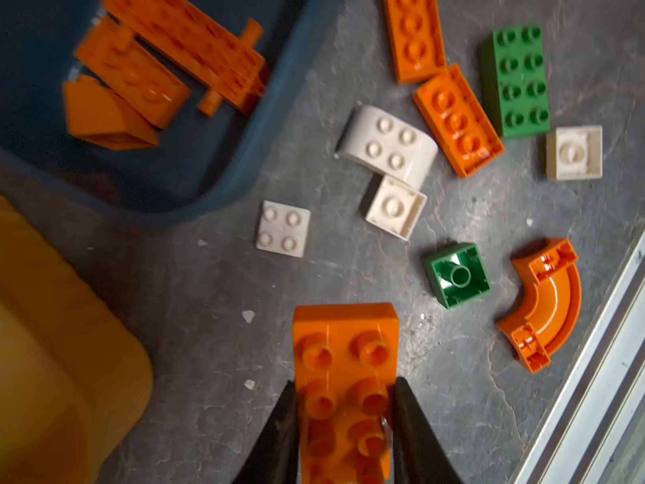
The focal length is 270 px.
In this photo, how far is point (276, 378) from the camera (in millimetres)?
206

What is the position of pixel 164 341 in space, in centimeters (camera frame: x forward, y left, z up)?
(20.9, 11.5, -6.8)

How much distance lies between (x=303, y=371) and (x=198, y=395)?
0.171m

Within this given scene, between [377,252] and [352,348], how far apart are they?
0.125m

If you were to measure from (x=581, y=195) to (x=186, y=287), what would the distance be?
0.296 metres

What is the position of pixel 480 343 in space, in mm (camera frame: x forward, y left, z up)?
(195, -119, -71)

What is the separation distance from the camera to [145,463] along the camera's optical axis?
0.216m

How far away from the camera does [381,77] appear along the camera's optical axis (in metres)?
0.189

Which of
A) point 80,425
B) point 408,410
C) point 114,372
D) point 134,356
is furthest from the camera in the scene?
point 134,356

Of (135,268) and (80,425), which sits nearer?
(80,425)

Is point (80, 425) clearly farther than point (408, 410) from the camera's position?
Yes

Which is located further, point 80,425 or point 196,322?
point 196,322

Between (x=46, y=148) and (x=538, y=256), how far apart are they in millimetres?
306

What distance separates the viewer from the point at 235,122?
0.193 m

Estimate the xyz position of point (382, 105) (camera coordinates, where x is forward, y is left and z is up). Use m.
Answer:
(0.190, -0.044, 0.091)

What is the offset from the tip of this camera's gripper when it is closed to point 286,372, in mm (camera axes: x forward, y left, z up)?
(110, 34, -41)

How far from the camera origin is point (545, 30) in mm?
179

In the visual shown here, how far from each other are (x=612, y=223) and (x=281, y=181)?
9.67 inches

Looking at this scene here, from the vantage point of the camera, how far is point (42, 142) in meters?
0.165

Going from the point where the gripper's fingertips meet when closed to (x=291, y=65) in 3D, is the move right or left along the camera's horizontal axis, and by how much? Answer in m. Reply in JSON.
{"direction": "left", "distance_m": 0.022}

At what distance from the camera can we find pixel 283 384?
20.6 cm

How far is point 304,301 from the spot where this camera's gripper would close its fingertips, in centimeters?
10.8

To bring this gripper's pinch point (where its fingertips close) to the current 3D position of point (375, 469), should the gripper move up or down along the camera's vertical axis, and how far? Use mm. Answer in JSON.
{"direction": "down", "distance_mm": 18}

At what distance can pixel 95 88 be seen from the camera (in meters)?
0.166

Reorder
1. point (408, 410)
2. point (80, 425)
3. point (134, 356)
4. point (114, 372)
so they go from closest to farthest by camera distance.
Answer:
point (408, 410), point (80, 425), point (114, 372), point (134, 356)

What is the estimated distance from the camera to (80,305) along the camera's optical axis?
18.5cm

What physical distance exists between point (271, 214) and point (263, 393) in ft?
0.410
